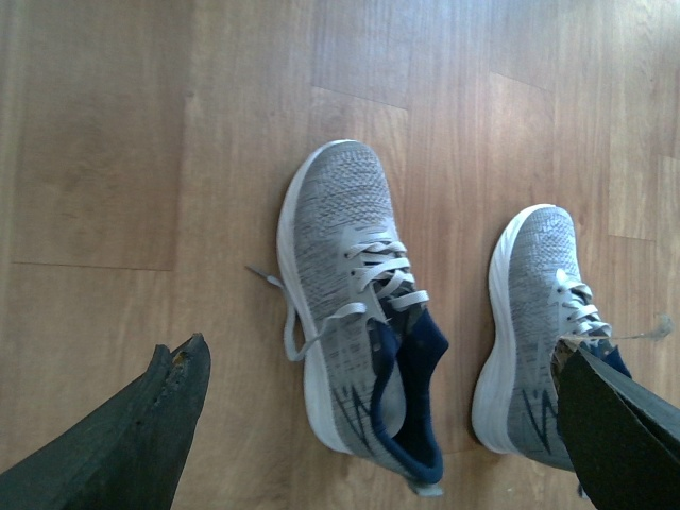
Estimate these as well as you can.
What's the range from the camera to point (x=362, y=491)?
About 15.7 inches.

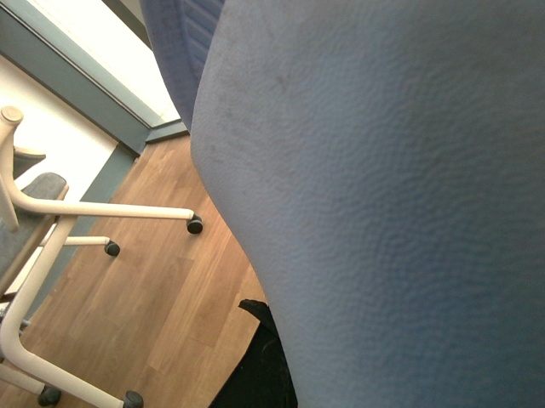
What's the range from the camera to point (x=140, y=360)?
About 37.3 inches.

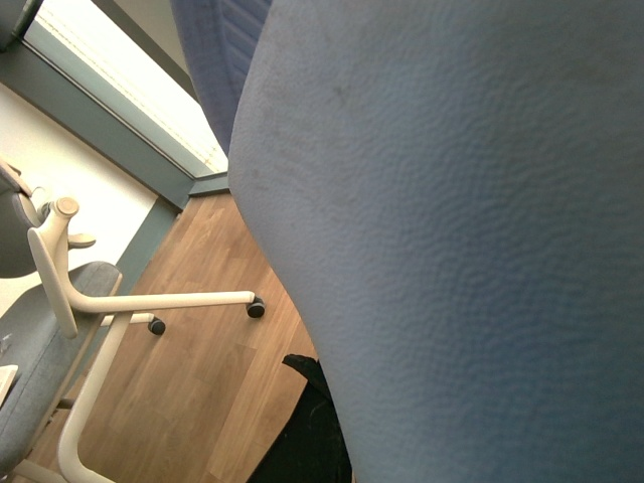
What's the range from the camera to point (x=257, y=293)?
About 43.8 inches.

